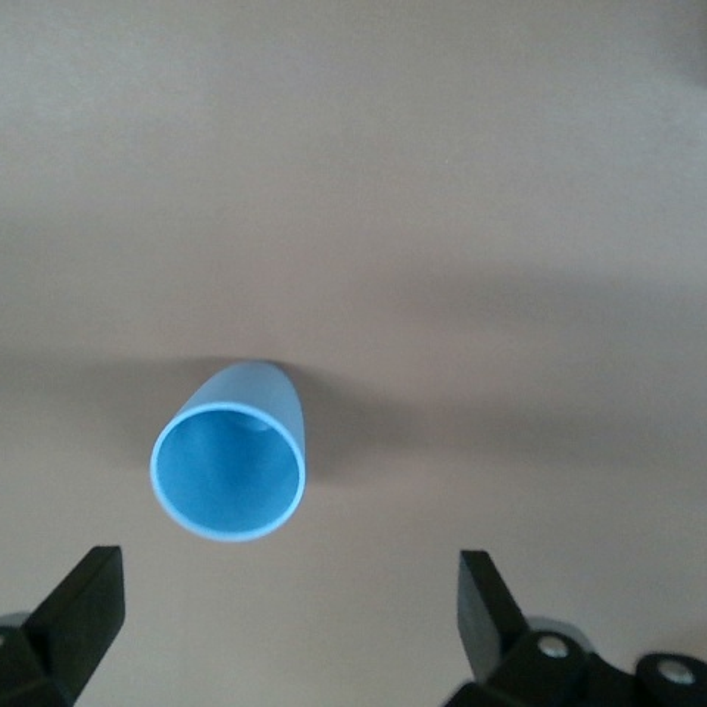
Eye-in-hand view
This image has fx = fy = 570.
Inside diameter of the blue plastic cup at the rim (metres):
0.073 metres
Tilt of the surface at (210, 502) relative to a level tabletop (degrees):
85 deg
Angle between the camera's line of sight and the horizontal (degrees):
72 deg
